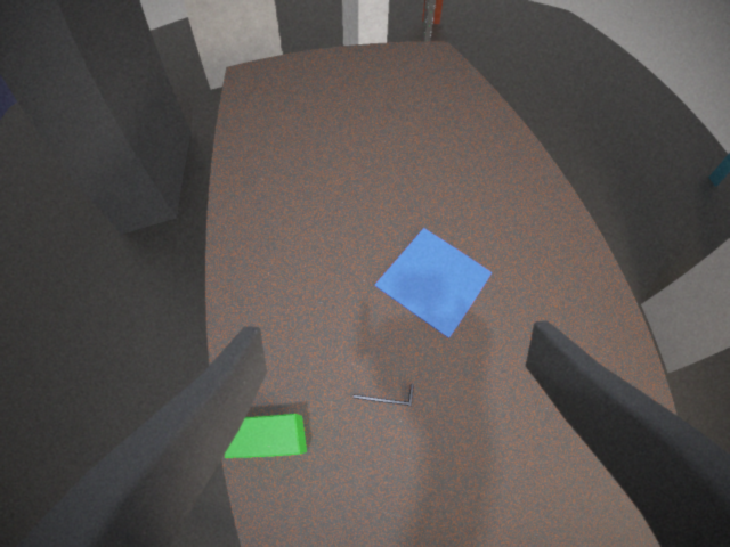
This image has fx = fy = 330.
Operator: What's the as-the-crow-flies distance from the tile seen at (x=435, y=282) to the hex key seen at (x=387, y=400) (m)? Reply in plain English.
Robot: The 3D distance between the tile seen at (x=435, y=282) and the hex key seen at (x=387, y=400) comes to 0.151 meters.
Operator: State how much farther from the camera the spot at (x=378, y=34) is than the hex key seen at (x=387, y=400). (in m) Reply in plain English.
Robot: The distance from the camera to the spot at (x=378, y=34) exceeds that to the hex key seen at (x=387, y=400) by 0.879 meters.
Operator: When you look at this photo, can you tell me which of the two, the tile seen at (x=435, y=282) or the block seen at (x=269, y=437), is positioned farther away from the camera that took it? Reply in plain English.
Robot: Out of the tile seen at (x=435, y=282) and the block seen at (x=269, y=437), the one further from the camera is the tile.
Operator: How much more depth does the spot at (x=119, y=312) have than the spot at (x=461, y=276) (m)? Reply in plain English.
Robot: Behind the spot at (x=461, y=276), at a greater camera distance, sits the spot at (x=119, y=312), by 0.697 meters.
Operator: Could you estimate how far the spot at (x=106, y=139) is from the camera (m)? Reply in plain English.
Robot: The camera depth at the spot at (x=106, y=139) is 0.848 meters.
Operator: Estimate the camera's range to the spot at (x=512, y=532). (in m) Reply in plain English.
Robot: The estimated depth of the spot at (x=512, y=532) from the camera is 0.254 meters.
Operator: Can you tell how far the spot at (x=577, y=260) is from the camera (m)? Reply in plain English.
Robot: Along the camera's viewing axis, the spot at (x=577, y=260) is 0.411 meters out.
